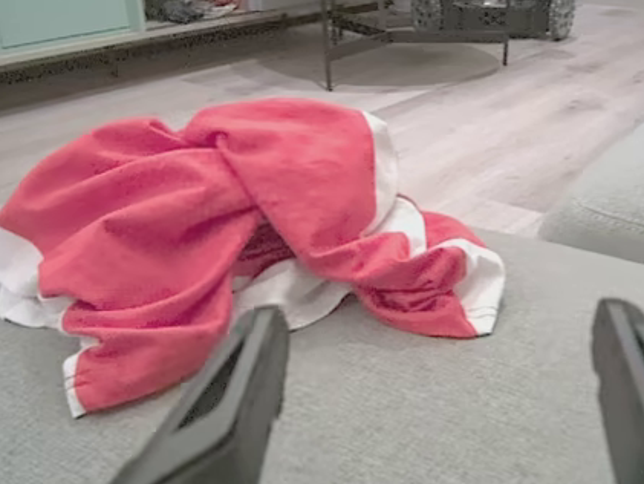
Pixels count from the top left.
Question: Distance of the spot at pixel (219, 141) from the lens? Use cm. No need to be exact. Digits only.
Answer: 40

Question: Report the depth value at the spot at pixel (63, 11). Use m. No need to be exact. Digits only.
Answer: 2.21

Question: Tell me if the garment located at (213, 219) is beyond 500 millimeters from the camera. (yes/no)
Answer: no

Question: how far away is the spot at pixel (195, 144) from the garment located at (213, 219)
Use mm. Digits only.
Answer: 42

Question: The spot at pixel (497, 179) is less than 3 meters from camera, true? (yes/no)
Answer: yes

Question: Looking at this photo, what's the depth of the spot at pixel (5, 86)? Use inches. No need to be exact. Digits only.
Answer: 100

